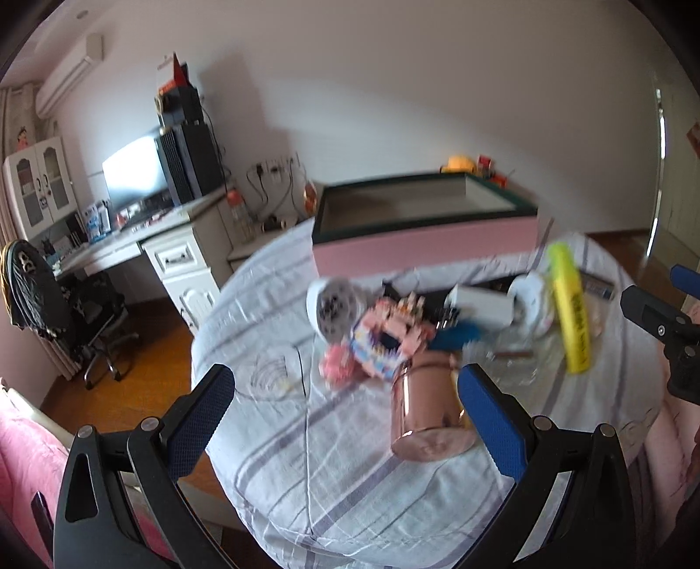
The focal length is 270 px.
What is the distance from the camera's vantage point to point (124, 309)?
179.4 centimetres

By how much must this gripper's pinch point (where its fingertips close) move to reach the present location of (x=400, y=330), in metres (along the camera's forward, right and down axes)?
(0.047, 0.039, -0.006)

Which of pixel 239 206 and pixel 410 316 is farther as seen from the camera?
pixel 239 206

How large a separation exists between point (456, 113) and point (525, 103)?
51.0 centimetres

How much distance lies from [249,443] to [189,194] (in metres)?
1.201

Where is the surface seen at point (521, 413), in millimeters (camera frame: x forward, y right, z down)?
(67, 58, 41)

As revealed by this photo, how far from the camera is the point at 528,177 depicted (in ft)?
4.223

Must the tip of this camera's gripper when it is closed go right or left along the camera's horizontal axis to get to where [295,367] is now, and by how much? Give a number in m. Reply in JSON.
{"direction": "left", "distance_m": 0.038}

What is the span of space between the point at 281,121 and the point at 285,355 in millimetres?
1337

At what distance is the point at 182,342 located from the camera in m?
1.381

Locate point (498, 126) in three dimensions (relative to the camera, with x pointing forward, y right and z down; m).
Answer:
(1.141, 0.877, -0.917)

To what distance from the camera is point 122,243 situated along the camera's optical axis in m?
0.907

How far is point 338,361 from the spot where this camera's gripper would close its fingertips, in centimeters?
5.7

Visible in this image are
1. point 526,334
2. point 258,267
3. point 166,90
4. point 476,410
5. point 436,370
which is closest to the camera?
point 476,410

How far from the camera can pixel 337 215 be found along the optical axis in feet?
1.545

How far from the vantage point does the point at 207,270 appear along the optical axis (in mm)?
1008

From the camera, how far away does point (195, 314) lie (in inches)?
44.85

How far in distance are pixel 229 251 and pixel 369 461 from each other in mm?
1218

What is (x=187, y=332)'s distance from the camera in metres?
1.445

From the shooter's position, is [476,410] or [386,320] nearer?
[476,410]

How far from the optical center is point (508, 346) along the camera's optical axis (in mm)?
179

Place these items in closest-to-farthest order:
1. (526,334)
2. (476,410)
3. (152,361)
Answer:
1. (476,410)
2. (526,334)
3. (152,361)

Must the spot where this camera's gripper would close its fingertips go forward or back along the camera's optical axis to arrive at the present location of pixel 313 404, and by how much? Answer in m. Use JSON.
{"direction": "forward", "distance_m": 0.044}

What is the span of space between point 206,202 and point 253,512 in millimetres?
1154

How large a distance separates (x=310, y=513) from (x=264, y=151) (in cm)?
146.8

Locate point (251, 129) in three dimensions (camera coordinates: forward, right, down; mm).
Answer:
(1171, -478, -828)

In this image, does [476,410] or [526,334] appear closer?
[476,410]
